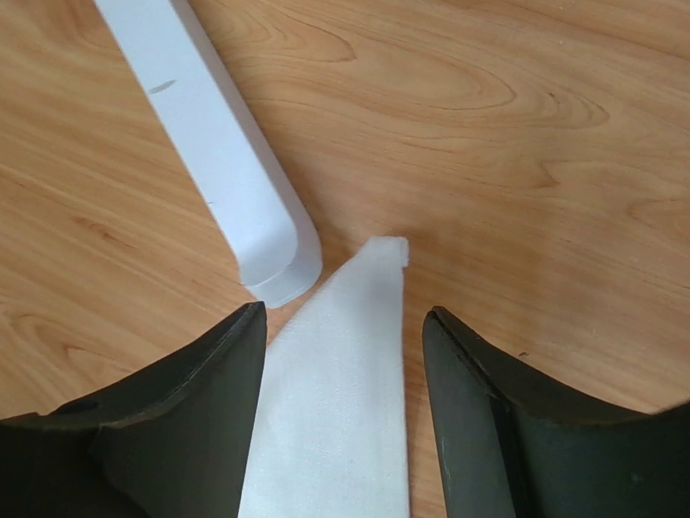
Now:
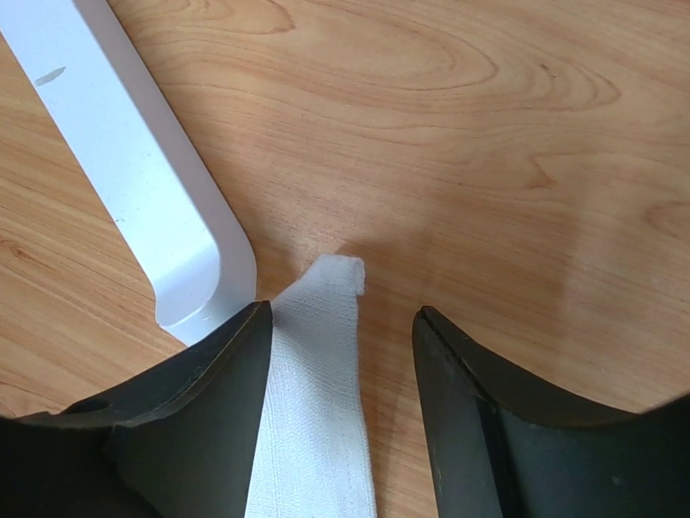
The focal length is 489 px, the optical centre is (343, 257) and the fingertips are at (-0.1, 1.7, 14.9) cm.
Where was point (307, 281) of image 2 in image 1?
[360, 257]
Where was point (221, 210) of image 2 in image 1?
[294, 199]
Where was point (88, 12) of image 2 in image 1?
[194, 39]
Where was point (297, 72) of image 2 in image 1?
[356, 93]
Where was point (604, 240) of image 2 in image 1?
[596, 229]
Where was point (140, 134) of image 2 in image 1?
[234, 135]
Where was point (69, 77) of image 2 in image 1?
[179, 88]
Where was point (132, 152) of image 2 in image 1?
[226, 149]
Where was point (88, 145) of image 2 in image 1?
[190, 143]
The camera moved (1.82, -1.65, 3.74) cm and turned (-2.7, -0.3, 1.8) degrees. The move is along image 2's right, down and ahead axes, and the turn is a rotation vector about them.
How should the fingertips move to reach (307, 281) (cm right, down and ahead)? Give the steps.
In image 1: (360, 257)
Lens distortion: small
With the camera's turn undone = (360, 257) rotated by (2.7, 0.3, -1.8) degrees = (362, 233)
Shift in x = 362 − 307 = 55 px
Pixels from centre = 362 − 343 = 19 px
Depth = (focal length × move right − pixels from centre × move ahead) / shift = (489 × 1.82 − 19 × 3.74) / 55 = (889.98 − 71.06) / 55 = 818.92 / 55 = 14.9 cm
Right of the camera = (x − centre x) × depth / focal length = (307 − 343) × 14.9 / 489 = -1.1 cm
Down from the camera = (y − centre y) × depth / focal length = (281 − 257) × 14.9 / 489 = 0.7 cm
Offset = (right, down, depth) − fingertips = (-1.1, 0.7, 14.9) − (-0.1, 1.7, 14.9) = (-1.0, -1.0, 0.0) cm
Is that point where the fingertips would close? maybe
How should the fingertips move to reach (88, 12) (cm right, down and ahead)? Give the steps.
In image 1: (194, 39)
Lens distortion: small
With the camera's turn undone = (194, 39) rotated by (2.7, 0.3, -1.8) degrees = (186, 16)
Shift in x = 186 − 88 = 98 px
Pixels from centre = 186 − 343 = -157 px
Depth = (focal length × move right − pixels from centre × move ahead) / shift = (489 × 1.82 − (-157) × 3.74) / 98 = (889.98 − (-587.18)) / 98 = 1477.16 / 98 = 15.1 cm
Right of the camera ≈ -8.0 cm
Down from the camera ≈ -7.7 cm
Offset = (right, down, depth) − fingertips = (-8.0, -7.7, 15.1) − (-0.1, 1.7, 14.9) = (-7.9, -9.4, 0.2) cm
Is that point where the fingertips would close? no
